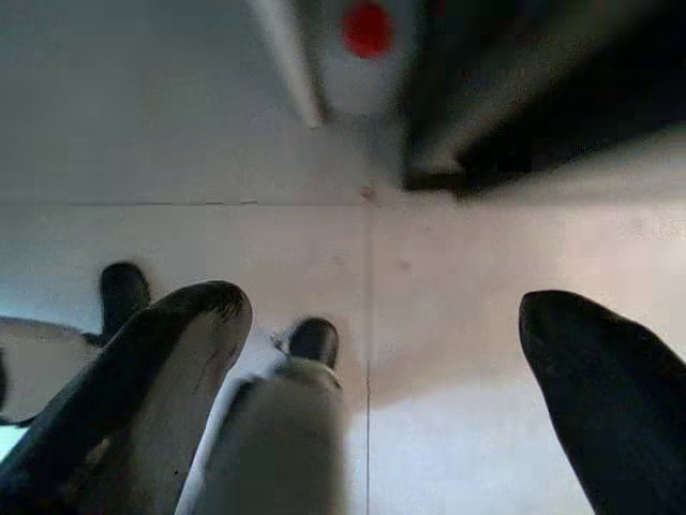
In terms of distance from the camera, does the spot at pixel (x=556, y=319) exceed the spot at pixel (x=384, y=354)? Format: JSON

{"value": false}

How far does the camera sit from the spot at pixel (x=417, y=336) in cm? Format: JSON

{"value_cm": 61.3}

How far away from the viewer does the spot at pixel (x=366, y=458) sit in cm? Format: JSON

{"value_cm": 64.1}

